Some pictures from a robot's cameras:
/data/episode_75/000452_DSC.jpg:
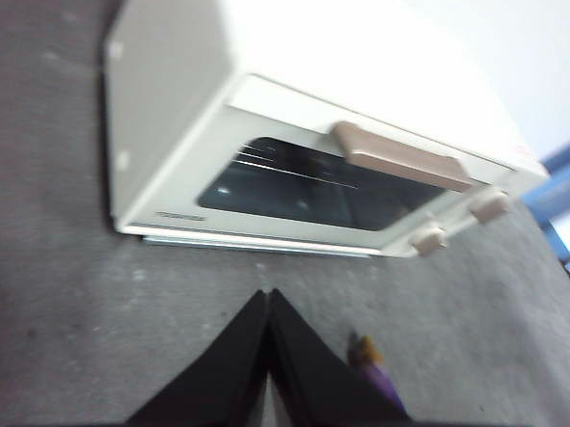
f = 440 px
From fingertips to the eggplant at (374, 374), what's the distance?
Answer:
13.1 inches
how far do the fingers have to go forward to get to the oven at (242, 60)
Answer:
5.0 inches
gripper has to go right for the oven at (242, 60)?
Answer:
no
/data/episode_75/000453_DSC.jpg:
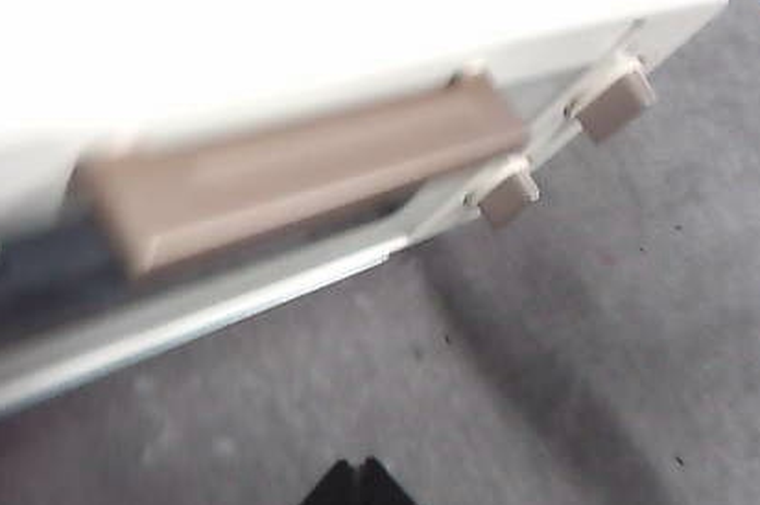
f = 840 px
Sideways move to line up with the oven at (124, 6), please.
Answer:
left 2.0 inches
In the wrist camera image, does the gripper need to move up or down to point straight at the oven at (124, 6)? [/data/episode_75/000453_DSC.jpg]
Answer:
up
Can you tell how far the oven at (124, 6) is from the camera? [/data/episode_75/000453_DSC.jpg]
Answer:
7.1 inches
